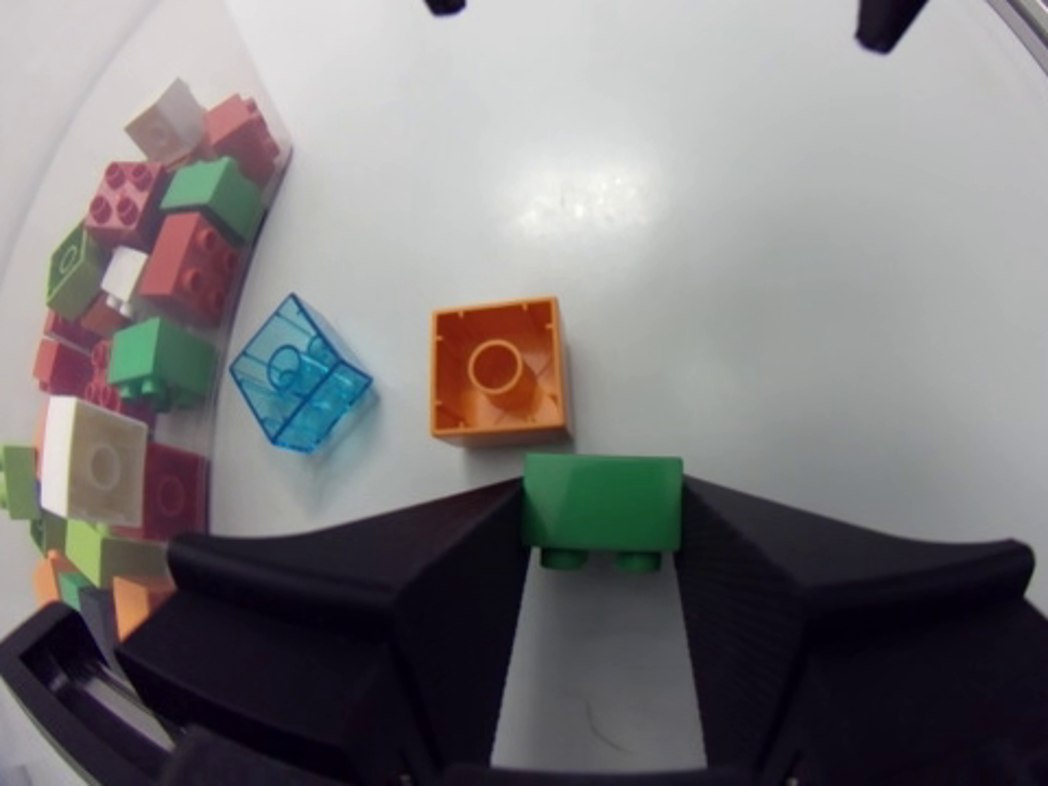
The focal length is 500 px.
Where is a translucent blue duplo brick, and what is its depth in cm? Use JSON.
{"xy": [298, 376], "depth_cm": 11.8}
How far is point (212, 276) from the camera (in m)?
0.133
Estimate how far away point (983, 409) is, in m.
0.124
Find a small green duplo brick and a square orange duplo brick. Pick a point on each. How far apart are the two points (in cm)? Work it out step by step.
Small green duplo brick: at (603, 501), depth ≈ 9.5 cm
Square orange duplo brick: at (503, 374), depth ≈ 12.0 cm
Offset across the image ≈ 3.5 cm
Depth offset = 12.0 - 9.5 = 2.5 cm
Distance = sqrt(offset across the image^2 + depth offset^2) = sqrt(3.5^2 + 2.5^2) = 4.3 cm
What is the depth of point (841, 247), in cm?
14.4
